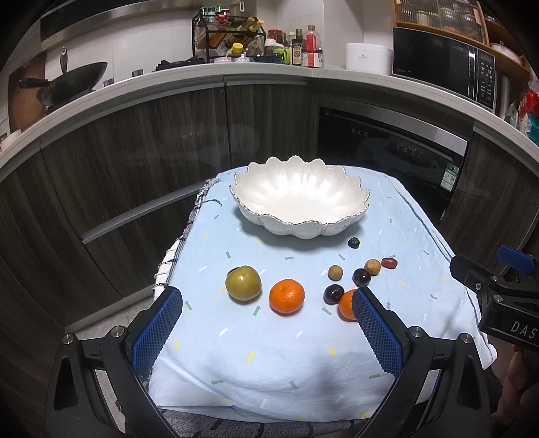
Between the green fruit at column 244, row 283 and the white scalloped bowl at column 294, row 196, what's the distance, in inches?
11.3 in
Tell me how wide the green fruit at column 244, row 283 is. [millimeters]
46 mm
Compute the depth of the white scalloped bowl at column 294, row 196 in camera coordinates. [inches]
19.2 in
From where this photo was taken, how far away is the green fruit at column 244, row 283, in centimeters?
25.8 cm
